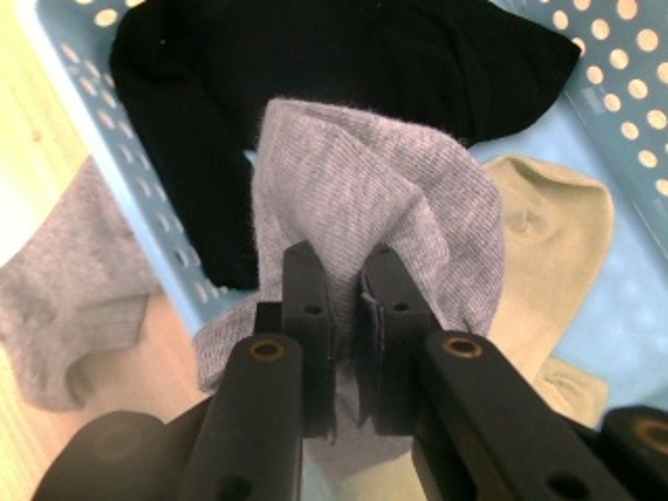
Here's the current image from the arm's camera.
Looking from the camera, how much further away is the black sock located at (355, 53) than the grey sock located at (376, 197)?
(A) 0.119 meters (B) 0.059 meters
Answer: A
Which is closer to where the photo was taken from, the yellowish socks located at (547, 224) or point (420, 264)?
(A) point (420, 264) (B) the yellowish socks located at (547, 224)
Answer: A
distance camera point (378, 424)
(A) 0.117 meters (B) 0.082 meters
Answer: B
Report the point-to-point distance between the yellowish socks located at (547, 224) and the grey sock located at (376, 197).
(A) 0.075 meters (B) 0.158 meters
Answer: B
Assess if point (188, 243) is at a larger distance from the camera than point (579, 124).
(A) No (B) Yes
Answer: A
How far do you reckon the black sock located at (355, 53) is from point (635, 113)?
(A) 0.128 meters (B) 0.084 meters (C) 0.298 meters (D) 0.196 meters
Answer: A
